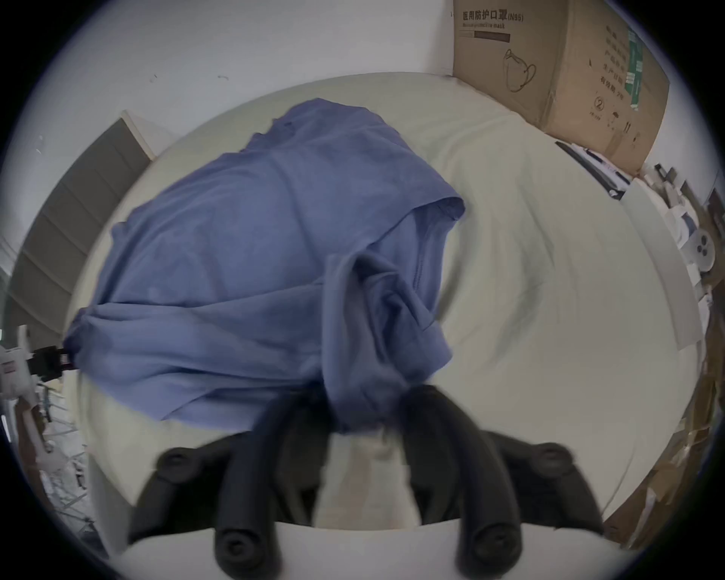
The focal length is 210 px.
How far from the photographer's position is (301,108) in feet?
1.06

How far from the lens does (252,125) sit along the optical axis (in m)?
0.34

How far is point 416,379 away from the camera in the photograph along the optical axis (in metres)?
0.11

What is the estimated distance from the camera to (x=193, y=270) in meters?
0.17

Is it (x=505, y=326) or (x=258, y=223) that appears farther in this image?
(x=258, y=223)

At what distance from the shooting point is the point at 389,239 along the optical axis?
146 millimetres

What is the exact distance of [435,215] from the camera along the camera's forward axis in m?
0.15

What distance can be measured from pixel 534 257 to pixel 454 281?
3.08 inches

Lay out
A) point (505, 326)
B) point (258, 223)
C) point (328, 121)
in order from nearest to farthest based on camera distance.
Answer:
point (505, 326), point (258, 223), point (328, 121)

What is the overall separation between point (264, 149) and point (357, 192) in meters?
0.20

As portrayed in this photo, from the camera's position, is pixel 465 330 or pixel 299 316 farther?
pixel 299 316

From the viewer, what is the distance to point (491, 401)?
0.322 ft

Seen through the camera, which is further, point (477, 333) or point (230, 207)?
point (230, 207)

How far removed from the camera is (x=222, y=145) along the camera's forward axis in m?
0.31

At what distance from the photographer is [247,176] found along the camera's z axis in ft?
0.72

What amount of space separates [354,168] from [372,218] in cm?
7.8

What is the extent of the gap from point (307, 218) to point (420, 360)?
0.14 metres

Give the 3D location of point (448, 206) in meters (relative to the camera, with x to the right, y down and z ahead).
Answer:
(0.066, -0.064, 0.148)

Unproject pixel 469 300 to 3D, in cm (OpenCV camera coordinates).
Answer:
(6.8, 0.6, 12.5)

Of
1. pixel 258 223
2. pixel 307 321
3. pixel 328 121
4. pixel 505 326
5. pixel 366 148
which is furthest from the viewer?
pixel 328 121

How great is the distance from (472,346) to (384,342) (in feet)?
0.17

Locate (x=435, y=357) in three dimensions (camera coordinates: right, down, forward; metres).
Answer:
(0.041, 0.037, 0.113)

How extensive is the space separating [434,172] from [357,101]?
324mm
